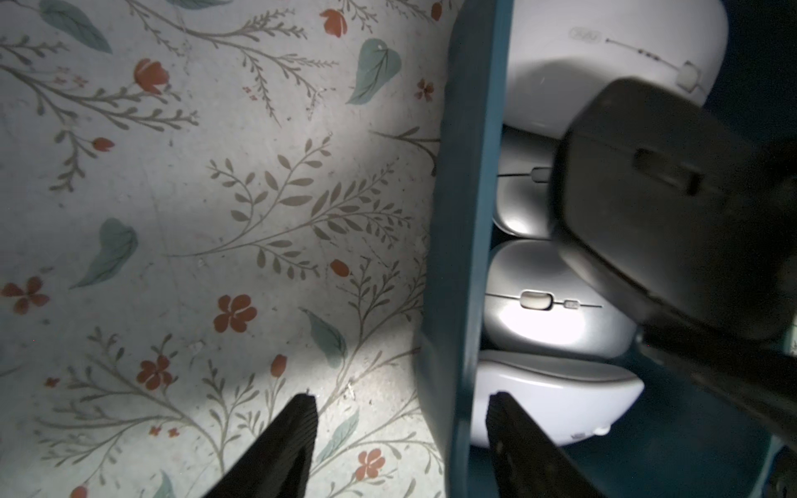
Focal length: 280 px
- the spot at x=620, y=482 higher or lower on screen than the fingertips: lower
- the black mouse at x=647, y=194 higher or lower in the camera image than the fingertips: higher
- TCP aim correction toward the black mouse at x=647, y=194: 6.6 cm to the right / 6.7 cm up
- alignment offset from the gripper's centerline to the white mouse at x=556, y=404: 7.0 cm to the right / 2.5 cm down
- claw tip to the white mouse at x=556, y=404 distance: 7.6 cm
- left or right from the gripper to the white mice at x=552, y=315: right
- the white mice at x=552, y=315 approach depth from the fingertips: 4.5 cm
